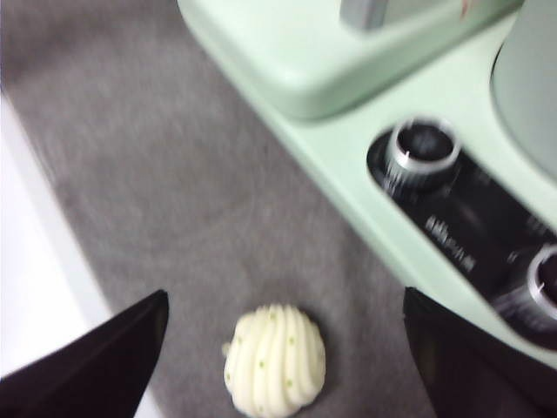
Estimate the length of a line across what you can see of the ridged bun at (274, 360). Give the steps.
True span ≈ 5.3 cm
Endpoints: (225, 360), (325, 360)
Apparent span = 325 − 225 = 100 px
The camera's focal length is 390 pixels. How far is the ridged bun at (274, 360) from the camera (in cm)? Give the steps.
Depth = focal length × true span / apparent span = 390 × 5.3 / 100 = 20.7 cm
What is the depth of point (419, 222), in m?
0.192
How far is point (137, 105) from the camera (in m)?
0.311
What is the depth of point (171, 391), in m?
0.223
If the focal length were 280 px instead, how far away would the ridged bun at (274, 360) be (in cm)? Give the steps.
Depth = focal length × true span / apparent span = 280 × 5.3 / 100 = 14.8 cm
